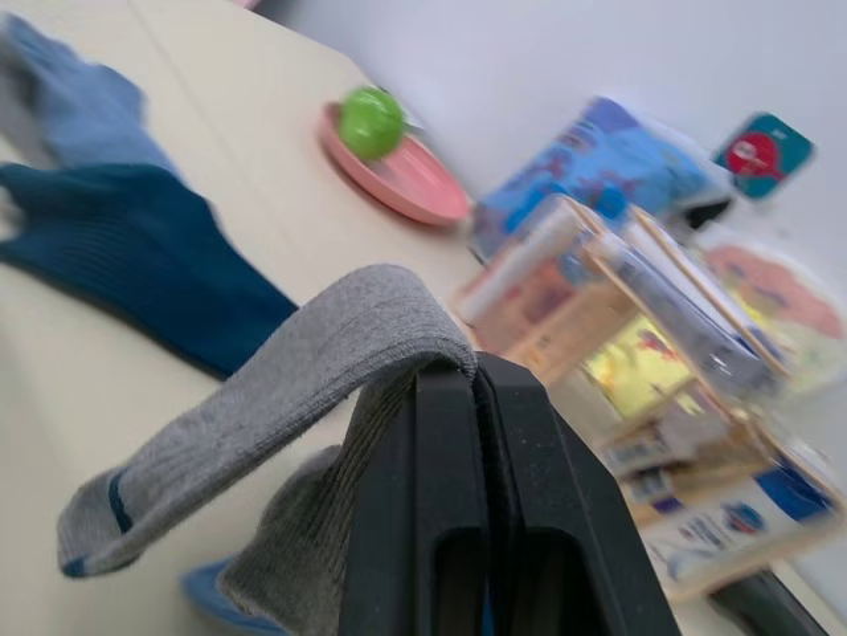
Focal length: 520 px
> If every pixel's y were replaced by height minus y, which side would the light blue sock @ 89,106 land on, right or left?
Left
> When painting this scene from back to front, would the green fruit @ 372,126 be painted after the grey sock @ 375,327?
No
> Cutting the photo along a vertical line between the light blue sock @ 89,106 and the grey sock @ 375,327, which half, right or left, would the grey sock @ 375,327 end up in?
Right
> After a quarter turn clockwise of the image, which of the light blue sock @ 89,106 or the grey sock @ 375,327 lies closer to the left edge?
The grey sock
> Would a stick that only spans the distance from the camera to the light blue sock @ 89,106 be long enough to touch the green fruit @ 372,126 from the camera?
No
